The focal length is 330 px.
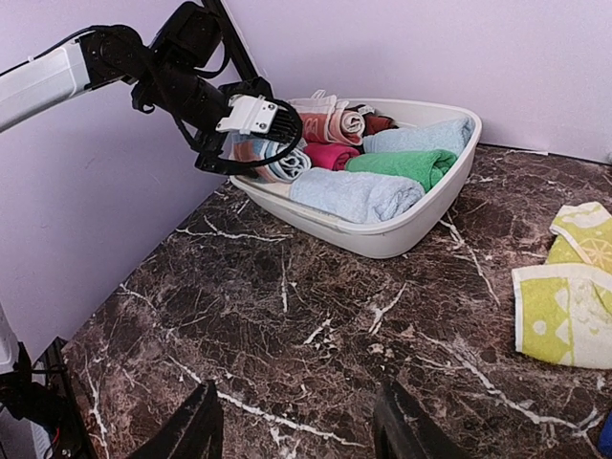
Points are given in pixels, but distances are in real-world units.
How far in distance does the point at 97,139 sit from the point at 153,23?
0.888ft

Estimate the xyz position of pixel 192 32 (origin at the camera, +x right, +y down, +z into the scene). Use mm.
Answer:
(-117, -222, 309)

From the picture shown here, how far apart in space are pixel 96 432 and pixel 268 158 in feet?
1.456

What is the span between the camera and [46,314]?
52.0 centimetres

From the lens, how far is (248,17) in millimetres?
610

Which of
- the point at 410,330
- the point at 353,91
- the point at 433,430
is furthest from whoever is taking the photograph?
the point at 353,91

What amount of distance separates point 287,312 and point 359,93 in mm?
440

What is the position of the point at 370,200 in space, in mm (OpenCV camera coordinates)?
(78, -32, 341)

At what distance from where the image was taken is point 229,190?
666 mm

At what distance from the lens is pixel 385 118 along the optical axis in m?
0.510

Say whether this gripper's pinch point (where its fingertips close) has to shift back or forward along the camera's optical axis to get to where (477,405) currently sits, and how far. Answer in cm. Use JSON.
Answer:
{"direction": "forward", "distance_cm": 12.8}

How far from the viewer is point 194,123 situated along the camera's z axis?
36.8 cm

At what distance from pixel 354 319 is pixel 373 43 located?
1.468ft

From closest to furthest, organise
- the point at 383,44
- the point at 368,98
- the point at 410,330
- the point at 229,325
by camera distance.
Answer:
the point at 410,330, the point at 229,325, the point at 383,44, the point at 368,98

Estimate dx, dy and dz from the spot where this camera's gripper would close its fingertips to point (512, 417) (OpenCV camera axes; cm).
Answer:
(17.7, 10.2, 10.6)

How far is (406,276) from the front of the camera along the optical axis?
1.153 feet

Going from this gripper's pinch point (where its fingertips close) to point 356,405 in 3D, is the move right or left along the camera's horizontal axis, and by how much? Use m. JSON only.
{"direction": "right", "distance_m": 0.054}

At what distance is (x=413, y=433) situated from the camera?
62 millimetres

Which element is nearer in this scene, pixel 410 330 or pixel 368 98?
pixel 410 330

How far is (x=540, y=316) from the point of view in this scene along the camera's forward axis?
0.754ft

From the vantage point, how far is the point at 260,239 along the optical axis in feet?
1.662

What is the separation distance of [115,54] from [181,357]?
36.7cm

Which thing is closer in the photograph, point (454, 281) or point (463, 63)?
point (454, 281)

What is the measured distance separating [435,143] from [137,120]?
0.553m

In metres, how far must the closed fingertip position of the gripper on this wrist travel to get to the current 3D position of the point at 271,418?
0.237

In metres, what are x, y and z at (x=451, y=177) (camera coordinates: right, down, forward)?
(0.166, -0.057, 0.322)

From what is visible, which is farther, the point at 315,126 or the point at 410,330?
the point at 315,126
